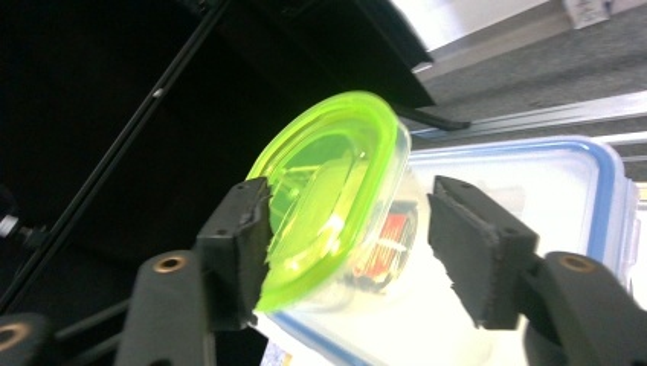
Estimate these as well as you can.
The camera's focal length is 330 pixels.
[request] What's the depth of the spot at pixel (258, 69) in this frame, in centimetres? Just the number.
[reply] 117.5
